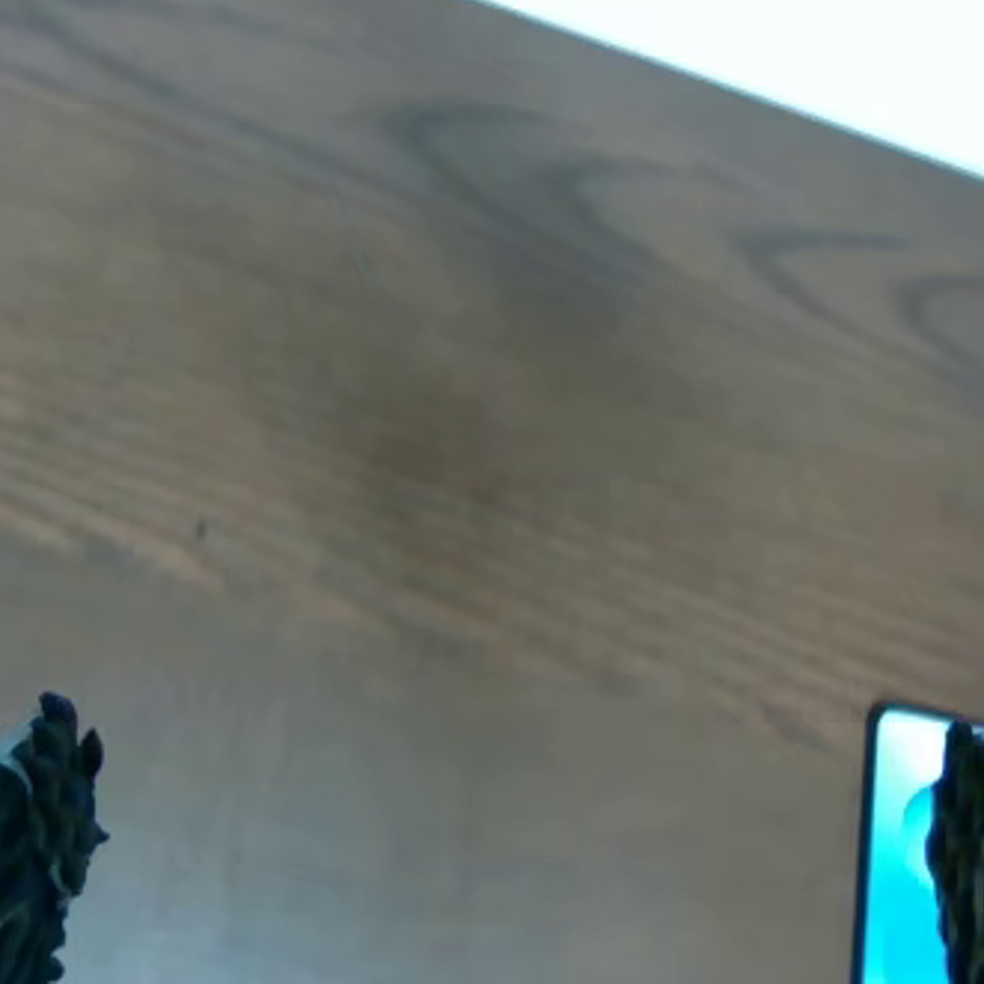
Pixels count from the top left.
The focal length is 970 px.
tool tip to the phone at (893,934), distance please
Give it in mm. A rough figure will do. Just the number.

391

